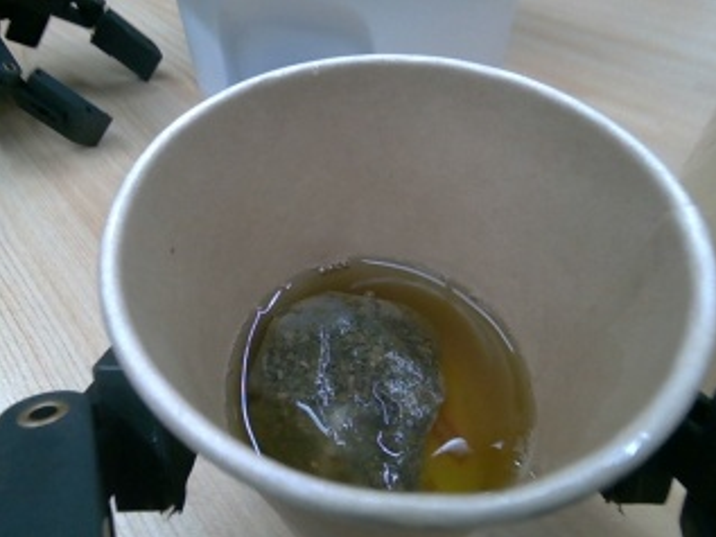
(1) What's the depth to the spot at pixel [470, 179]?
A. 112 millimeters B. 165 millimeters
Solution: A.
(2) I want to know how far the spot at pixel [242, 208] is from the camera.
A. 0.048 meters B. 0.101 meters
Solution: B.
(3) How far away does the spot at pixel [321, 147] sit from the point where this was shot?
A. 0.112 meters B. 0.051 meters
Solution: A.
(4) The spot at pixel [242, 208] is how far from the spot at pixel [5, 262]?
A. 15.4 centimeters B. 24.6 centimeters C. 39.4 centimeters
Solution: A.
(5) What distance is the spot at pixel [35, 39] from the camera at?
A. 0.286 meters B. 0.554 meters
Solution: A.
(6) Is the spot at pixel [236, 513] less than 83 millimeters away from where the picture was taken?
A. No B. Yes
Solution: A.
